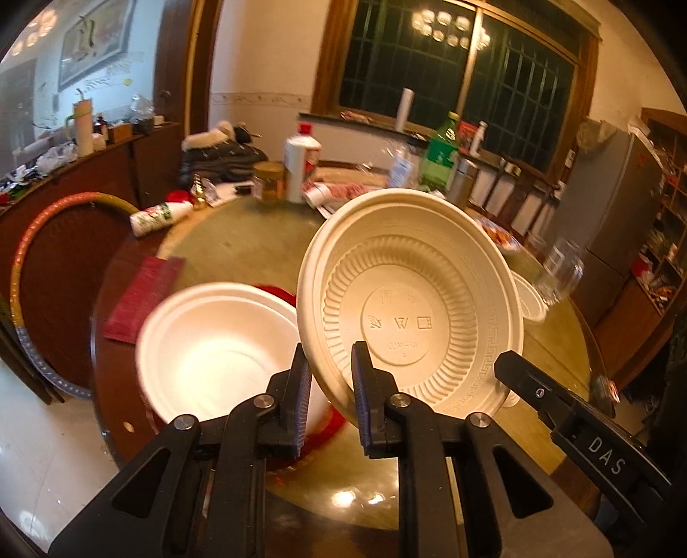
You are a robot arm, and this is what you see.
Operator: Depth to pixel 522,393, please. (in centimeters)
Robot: 10.7 cm.
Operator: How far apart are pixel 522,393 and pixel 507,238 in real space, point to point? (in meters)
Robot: 0.715 m.
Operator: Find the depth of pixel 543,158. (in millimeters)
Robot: 1363 mm.
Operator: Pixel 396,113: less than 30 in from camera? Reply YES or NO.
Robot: NO.
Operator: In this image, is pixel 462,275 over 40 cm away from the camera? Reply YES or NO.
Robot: NO.
